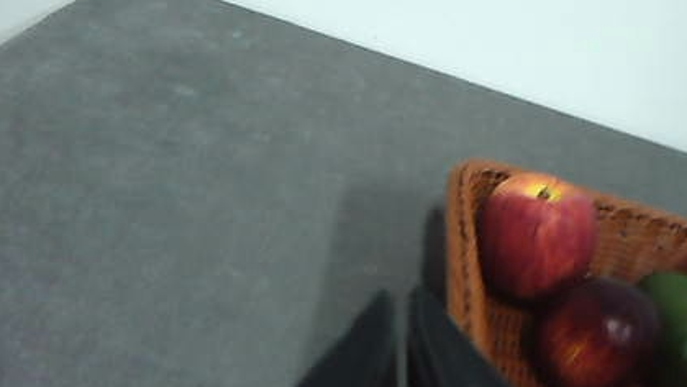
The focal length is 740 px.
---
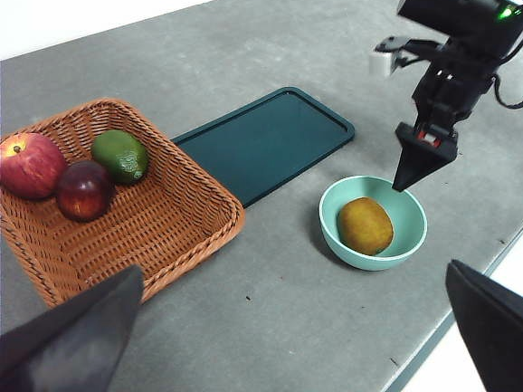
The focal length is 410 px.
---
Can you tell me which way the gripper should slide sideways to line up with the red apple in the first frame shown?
right

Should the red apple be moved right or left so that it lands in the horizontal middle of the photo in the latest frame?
right

